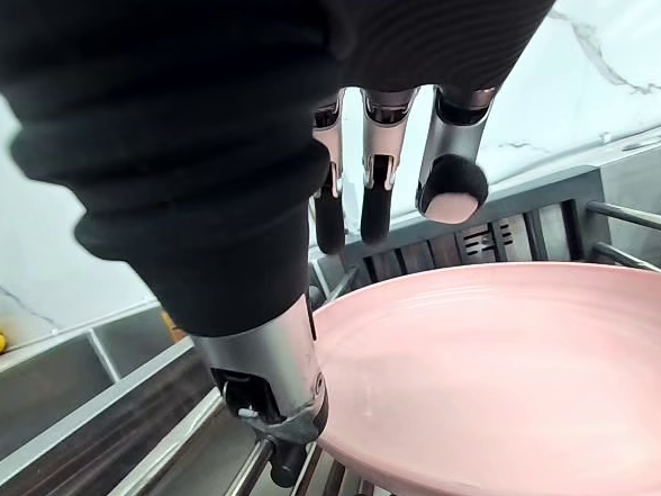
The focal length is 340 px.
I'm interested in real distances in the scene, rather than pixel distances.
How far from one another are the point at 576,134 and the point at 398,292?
356 millimetres

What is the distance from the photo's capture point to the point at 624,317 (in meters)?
0.16

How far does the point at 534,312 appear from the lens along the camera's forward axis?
0.612 feet

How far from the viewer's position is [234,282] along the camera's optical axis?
2.16 inches

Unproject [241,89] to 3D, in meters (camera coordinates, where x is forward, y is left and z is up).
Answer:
(0.043, 0.011, 0.019)

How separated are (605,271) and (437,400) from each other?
127 millimetres

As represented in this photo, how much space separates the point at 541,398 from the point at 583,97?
1.367 feet

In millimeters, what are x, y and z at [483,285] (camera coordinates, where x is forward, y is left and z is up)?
(219, -99, -24)

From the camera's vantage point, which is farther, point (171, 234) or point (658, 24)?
point (658, 24)

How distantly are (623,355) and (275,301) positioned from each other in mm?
167

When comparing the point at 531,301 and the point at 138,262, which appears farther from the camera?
the point at 531,301

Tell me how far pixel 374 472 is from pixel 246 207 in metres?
0.08

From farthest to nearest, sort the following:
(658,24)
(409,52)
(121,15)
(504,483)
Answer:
(658,24), (504,483), (409,52), (121,15)

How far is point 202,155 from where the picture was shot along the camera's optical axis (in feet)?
0.14

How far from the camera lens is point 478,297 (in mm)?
211

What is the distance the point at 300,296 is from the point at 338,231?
81 mm

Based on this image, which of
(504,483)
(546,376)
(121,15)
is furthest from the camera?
(546,376)

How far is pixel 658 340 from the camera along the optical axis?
14.5 centimetres

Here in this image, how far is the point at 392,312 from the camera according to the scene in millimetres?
211

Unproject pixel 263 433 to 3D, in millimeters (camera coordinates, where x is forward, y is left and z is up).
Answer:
(73, 15, -41)

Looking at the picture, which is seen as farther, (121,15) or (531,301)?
(531,301)

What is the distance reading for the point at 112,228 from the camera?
4.7 centimetres

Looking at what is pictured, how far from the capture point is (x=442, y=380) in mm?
160
